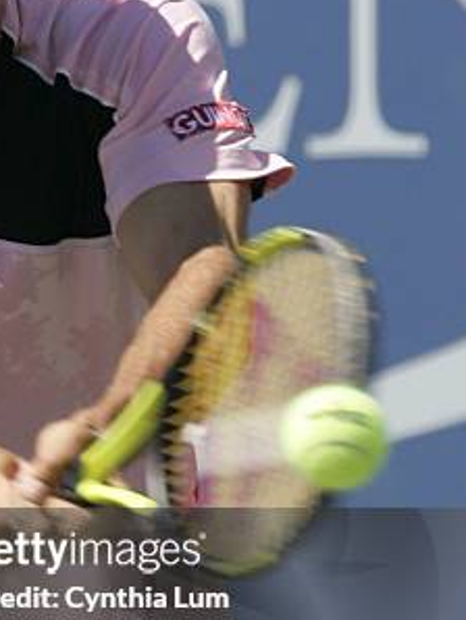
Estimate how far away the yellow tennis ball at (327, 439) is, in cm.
645.7
